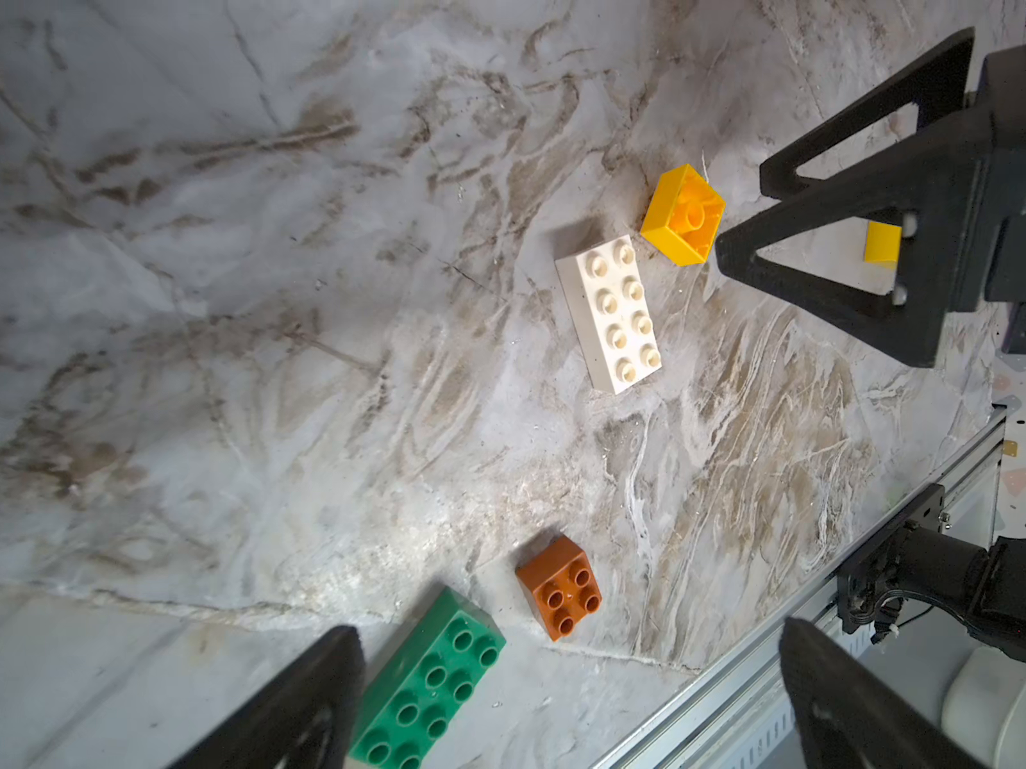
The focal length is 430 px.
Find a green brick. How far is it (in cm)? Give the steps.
Pixel: (418, 693)
Edge pixels: (388, 662), (456, 713)
Apparent size = √((456 − 388)² + (713 − 662)²) = 85 px
True size ≈ 3.6 cm
Depth = focal length × true size / apparent size = 430 × 3.6 / 85 = 18.2 cm
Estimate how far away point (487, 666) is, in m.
0.189
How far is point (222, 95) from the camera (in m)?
0.137
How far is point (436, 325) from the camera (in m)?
0.181
